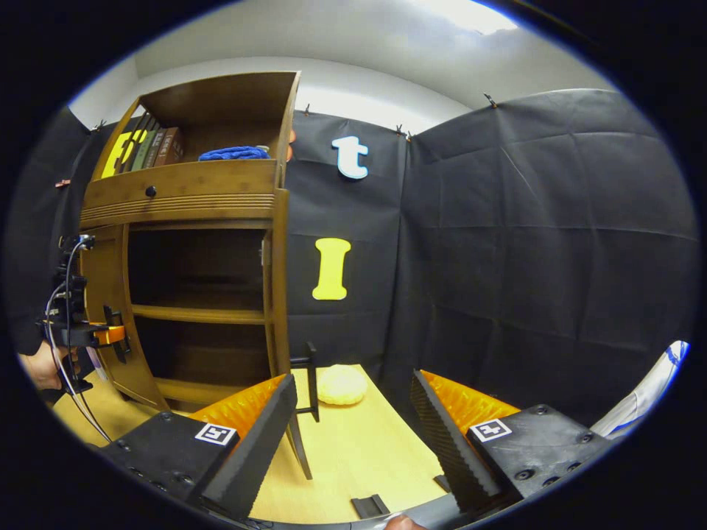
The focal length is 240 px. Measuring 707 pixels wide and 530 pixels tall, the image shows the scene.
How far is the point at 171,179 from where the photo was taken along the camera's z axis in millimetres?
124

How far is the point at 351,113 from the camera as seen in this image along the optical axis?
394mm

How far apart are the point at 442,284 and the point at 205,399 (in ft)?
1.118

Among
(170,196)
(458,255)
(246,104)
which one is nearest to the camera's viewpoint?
(170,196)

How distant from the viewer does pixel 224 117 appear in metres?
0.223

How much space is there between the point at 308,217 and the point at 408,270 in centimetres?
19.4

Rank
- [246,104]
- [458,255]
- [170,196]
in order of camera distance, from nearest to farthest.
[170,196] → [246,104] → [458,255]

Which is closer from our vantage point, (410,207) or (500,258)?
(500,258)

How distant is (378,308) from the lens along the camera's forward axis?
0.406 meters

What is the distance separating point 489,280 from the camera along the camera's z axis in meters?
0.268

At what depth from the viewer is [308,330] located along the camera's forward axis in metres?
0.359

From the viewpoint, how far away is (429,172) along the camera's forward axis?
0.373 meters

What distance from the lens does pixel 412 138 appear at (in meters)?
0.420

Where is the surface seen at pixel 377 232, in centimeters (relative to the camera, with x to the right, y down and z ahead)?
(4.1, -6.3, 40.3)

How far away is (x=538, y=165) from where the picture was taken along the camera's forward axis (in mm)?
196

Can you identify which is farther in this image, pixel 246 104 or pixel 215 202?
pixel 246 104

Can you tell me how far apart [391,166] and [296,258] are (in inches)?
10.43

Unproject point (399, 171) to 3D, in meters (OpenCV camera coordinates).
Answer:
(0.089, -0.205, 0.421)

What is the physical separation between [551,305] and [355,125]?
18.09 inches

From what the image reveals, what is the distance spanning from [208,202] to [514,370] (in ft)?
1.181

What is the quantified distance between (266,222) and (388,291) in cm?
30.0

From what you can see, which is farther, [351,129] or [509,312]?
[351,129]

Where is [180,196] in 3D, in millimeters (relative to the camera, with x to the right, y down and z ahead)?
(-122, -56, 128)
